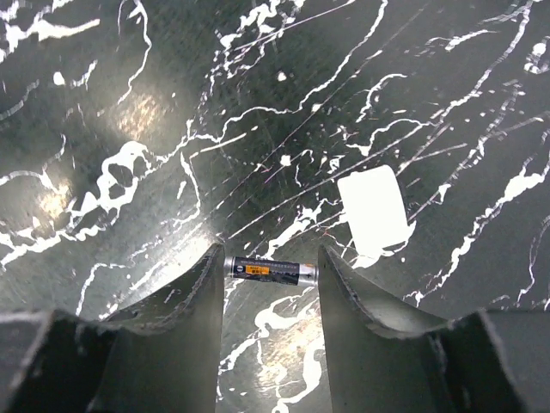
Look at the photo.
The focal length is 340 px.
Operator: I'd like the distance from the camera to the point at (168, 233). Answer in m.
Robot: 0.204
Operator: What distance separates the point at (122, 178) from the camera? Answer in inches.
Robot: 7.8
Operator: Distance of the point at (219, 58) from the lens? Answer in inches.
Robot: 7.6
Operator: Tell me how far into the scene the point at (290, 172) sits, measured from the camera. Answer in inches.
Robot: 8.1
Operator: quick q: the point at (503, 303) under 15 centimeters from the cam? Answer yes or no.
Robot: No.
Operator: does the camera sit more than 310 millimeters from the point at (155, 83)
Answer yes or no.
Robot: No.
